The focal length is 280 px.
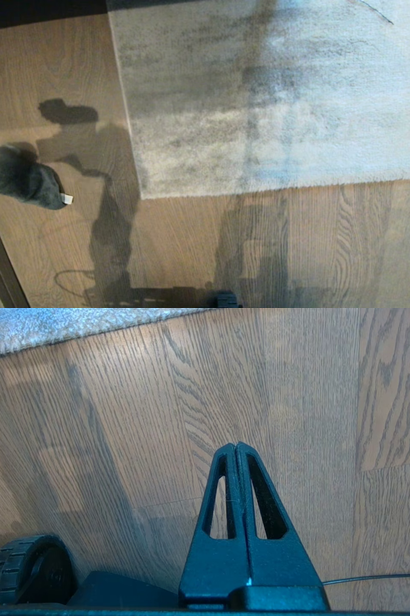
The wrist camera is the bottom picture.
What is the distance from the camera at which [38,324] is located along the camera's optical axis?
35.5cm

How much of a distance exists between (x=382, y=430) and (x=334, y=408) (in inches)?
3.36

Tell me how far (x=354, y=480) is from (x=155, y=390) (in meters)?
0.338

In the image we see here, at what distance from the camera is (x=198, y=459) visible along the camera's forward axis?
1.417ft

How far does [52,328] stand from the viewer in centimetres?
35.7

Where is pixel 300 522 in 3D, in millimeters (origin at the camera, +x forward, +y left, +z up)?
(470, -166, -104)

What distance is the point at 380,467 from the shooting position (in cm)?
42.6

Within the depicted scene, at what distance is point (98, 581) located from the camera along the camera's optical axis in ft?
1.620

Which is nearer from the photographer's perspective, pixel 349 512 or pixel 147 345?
pixel 147 345

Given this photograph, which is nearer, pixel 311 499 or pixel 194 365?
pixel 194 365

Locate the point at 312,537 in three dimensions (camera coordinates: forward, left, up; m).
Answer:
(0.482, -0.192, -0.134)

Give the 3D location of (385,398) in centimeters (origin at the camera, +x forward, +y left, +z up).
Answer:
(38.3, -25.7, 9.0)

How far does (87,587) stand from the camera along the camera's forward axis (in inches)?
18.59

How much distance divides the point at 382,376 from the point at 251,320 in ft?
0.648

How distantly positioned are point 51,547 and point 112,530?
10.2cm

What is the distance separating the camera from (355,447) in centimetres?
41.4

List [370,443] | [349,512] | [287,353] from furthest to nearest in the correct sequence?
[349,512], [370,443], [287,353]

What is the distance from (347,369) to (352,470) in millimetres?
158

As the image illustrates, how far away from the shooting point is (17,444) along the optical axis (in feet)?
1.430

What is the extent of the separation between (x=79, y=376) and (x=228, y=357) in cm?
20.6

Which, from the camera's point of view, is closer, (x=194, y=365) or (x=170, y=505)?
(x=194, y=365)

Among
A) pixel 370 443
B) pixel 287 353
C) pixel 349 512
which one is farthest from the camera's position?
pixel 349 512

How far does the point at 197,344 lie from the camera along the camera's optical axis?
364mm
